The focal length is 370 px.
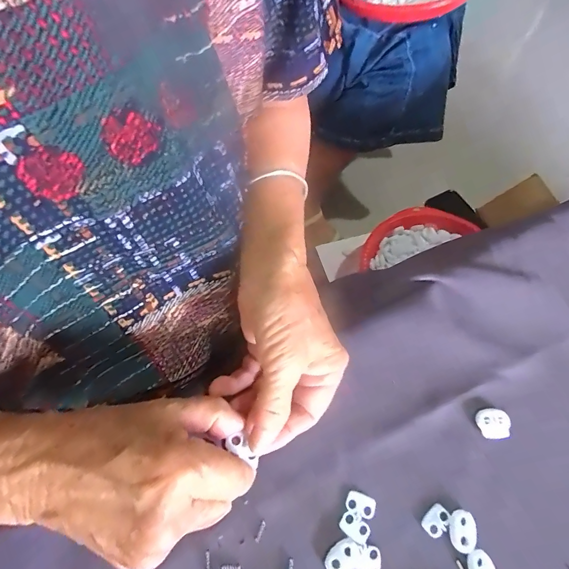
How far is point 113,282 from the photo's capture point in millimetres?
222

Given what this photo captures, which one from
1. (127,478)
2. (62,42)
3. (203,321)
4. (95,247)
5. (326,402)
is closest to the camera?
(62,42)

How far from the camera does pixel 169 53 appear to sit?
16.8 centimetres

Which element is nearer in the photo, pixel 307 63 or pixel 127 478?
pixel 127 478

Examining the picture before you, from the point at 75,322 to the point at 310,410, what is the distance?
0.517 ft

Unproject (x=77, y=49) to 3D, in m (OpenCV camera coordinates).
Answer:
(-0.078, -0.088, 0.138)

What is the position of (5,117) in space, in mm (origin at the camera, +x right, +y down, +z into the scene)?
(-104, -62, 136)

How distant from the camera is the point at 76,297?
21.5 cm

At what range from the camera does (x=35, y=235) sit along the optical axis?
177mm

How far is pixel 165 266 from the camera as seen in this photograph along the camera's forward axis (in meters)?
0.231

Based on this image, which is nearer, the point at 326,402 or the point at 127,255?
the point at 127,255

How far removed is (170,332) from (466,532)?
0.236 meters

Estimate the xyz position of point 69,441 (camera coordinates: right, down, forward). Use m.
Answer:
(-0.100, 0.073, 0.169)

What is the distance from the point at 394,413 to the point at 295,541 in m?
0.106

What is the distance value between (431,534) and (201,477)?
0.526 feet

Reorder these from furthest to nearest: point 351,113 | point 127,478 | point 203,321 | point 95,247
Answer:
1. point 351,113
2. point 203,321
3. point 95,247
4. point 127,478

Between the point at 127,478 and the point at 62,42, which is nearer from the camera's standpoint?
the point at 62,42

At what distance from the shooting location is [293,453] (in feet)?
0.822

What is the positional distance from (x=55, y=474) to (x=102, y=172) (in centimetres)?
13.8

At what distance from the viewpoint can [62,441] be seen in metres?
0.169

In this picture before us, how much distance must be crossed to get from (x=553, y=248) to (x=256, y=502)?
12.71 inches

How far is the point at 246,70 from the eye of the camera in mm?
225

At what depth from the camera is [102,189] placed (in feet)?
0.574
